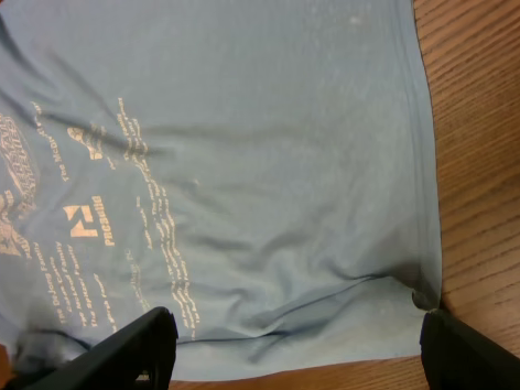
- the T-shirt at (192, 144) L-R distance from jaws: left by 4 in
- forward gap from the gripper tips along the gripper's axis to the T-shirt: 9 in
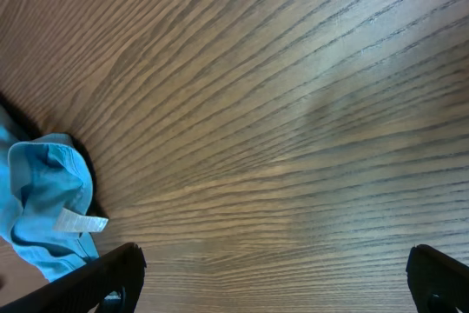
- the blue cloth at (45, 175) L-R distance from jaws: left by 10 in
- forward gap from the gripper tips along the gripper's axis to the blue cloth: 8 in
